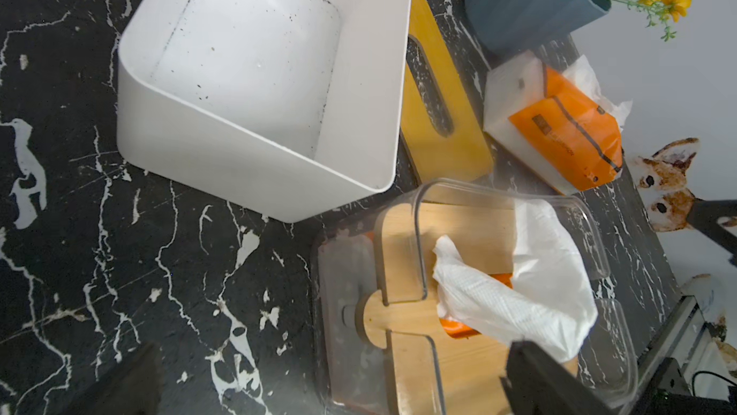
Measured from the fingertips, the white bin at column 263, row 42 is 23 cm away.
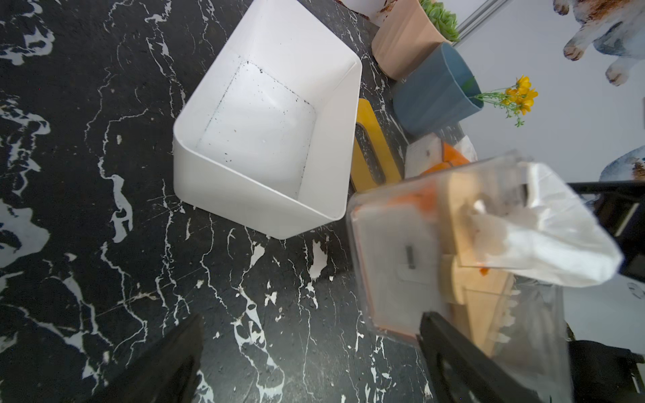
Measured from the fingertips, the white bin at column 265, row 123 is 24 cm away.
